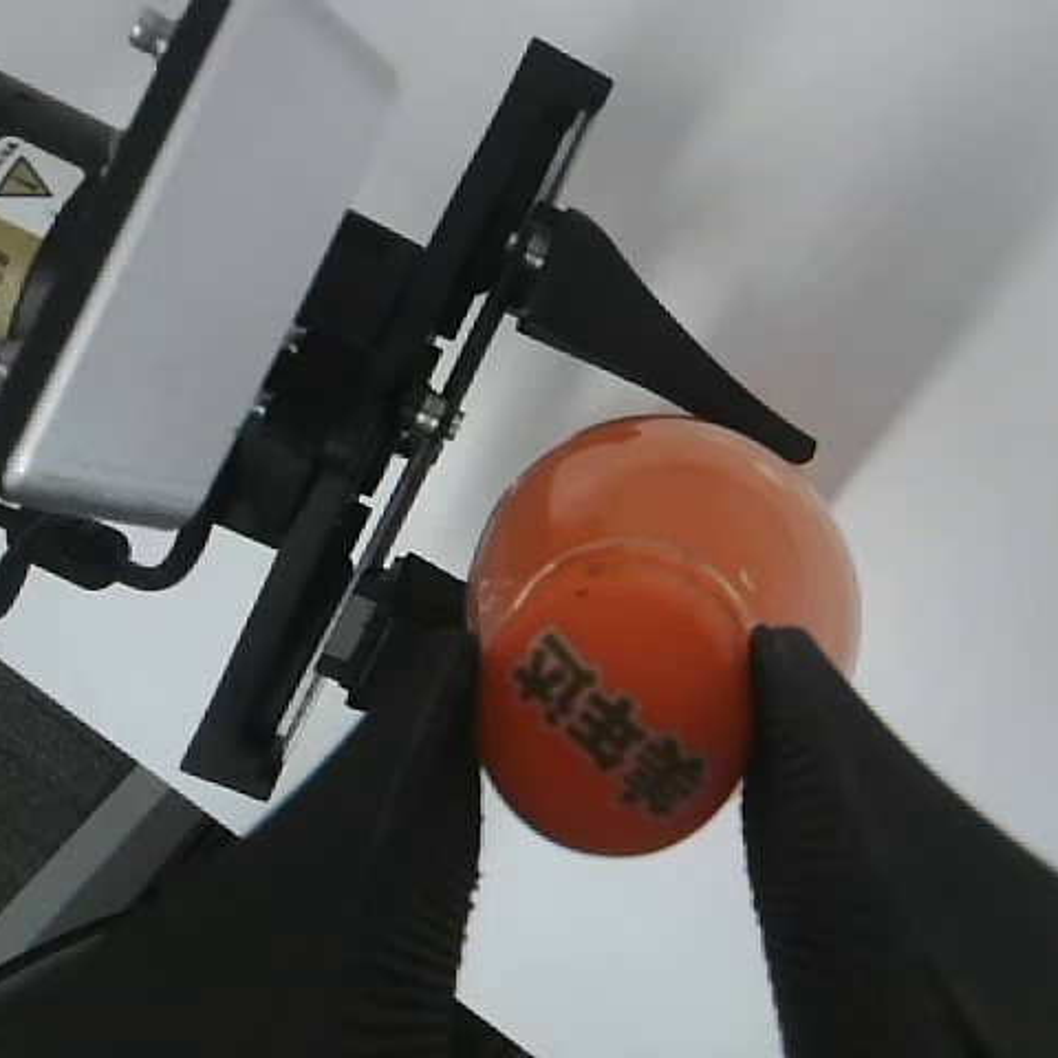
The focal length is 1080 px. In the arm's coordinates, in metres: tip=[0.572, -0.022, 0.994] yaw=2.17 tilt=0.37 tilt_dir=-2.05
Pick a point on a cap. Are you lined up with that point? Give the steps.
Cap: pixel (611, 726)
Spot straight below the gripper: (618, 716)
Gap right in the image: about 0.001 m
Gap up in the image: about 0.002 m
Image right, in the arm's axes = (cos(yaw), sin(yaw)) = (cos(2.17), sin(2.17)) = (-0.564, 0.826)
Image up, in the arm's axes = (-sin(yaw), cos(yaw)) = (-0.826, -0.564)
Move = gap right * image right + gap up * image up = 0.001 * (-0.564, 0.826) + 0.002 * (-0.826, -0.564) = (-0.002, 0.000) m
New position = tip + move = (0.572, -0.022) + (-0.002, 0.000) = (0.570, -0.022) m
Length of the move = sqrt((-0.002)^2 + 0.000^2) = 0.002 m
Lined up (within 0.02 m)? 0.002 < 0.02, so yes
